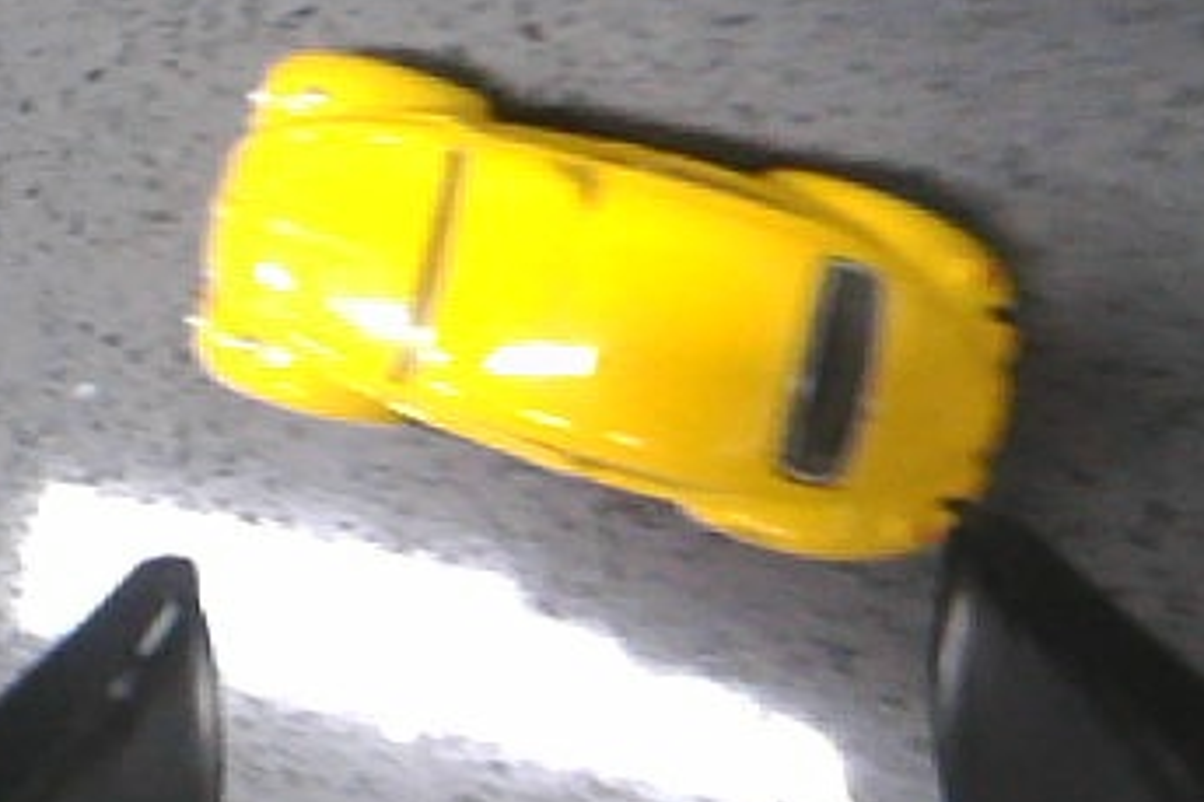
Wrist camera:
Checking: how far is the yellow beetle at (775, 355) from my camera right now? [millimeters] Depth: 200 millimeters.
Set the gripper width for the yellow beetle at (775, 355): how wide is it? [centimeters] Just about 4.0 centimeters.
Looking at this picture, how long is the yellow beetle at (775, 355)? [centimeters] It's 10.5 centimeters long.
